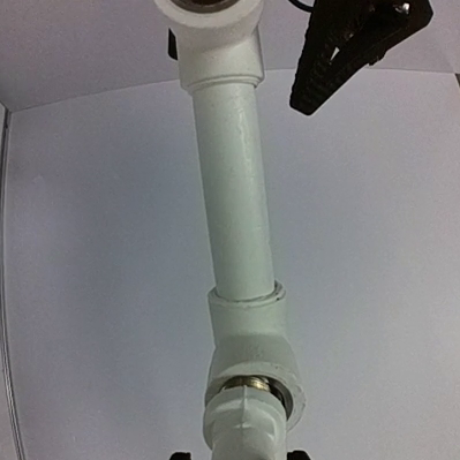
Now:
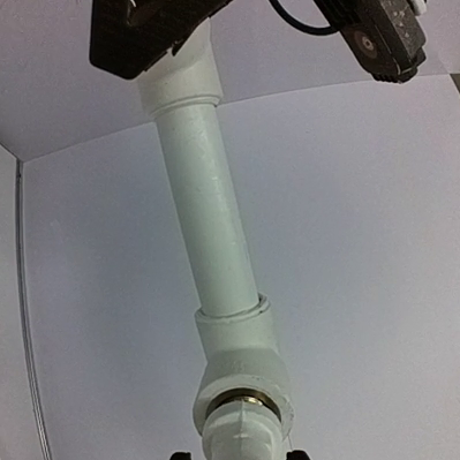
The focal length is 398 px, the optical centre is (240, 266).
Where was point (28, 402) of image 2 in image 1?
out of view
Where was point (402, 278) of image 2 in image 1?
[385, 268]
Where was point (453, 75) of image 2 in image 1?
[458, 75]
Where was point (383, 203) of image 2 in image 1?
[374, 191]
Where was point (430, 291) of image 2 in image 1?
[411, 283]
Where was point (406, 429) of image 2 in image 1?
[373, 417]
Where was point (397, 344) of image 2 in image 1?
[373, 332]
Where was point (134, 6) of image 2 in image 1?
moved
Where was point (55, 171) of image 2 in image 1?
[46, 124]
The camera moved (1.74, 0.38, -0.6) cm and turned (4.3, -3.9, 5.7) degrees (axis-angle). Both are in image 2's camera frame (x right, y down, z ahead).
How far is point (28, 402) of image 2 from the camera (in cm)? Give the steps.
Match in image 1: out of view, so can't triangulate
Estimated depth ≈ 55.6 cm
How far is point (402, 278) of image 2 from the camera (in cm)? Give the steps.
Match in image 1: (385, 268)
Lens distortion: too large to triangulate
Estimated depth ≈ 62.9 cm
